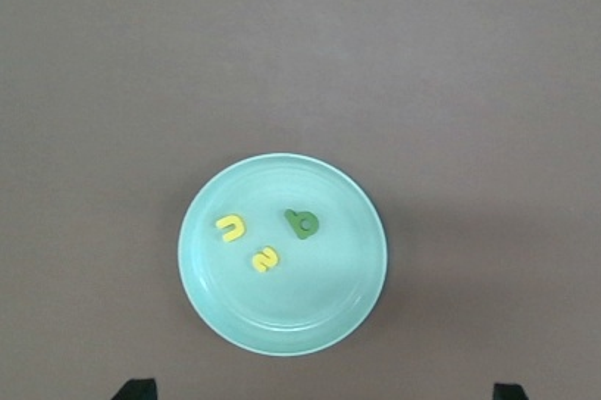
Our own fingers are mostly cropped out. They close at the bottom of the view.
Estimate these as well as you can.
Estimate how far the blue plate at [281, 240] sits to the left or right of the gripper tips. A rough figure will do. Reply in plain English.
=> The lateral shift required before the jaws line up with the blue plate at [281, 240] is 7 cm left.
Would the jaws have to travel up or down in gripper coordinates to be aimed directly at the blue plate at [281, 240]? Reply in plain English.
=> To aim directly at the blue plate at [281, 240], the end effector must shift, in its own frame, down.
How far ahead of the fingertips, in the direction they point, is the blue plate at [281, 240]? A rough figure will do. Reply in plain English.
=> The along-axis distance from the fingertips to the blue plate at [281, 240] works out to 40 cm.
